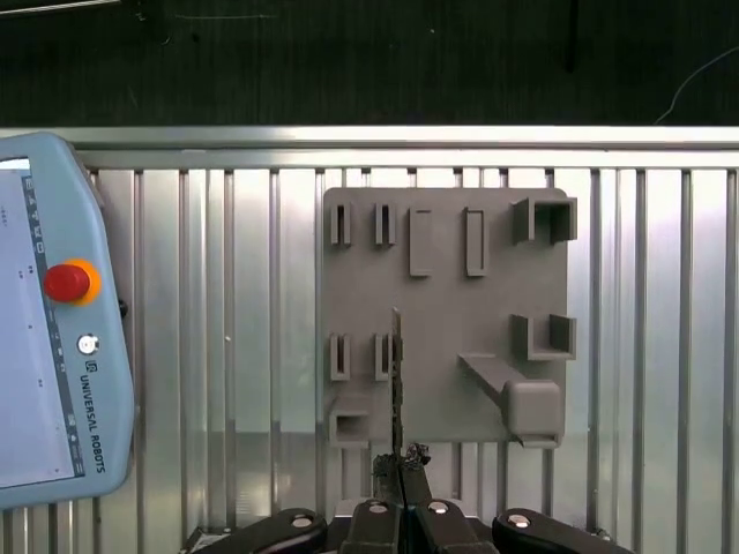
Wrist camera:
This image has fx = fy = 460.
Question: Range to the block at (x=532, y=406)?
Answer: 25.1 centimetres.

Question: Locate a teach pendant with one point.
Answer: (x=46, y=347)

